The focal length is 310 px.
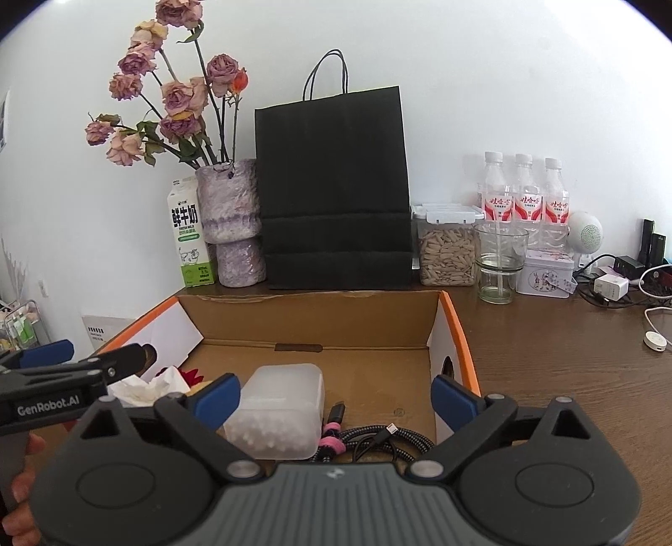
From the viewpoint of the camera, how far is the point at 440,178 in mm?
521

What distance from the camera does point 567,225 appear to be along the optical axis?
1.475 feet

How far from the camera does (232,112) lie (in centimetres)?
49.1

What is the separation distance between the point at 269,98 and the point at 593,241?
68.2 centimetres

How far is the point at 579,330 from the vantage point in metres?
0.324

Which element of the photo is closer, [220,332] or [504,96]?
[220,332]

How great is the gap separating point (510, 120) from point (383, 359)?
491 millimetres

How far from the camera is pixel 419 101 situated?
18.36 inches

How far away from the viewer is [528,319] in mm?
369

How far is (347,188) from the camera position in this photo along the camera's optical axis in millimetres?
466

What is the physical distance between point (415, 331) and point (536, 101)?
506 millimetres

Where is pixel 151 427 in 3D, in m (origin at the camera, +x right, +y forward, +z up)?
(-0.054, 0.075, -0.036)

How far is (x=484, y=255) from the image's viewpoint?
1.389 feet

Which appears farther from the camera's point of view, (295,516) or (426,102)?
(426,102)

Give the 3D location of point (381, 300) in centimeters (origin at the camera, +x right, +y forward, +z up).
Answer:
(4.5, 32.1, 0.3)

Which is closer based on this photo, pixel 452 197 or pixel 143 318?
pixel 143 318

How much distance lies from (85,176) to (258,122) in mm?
722
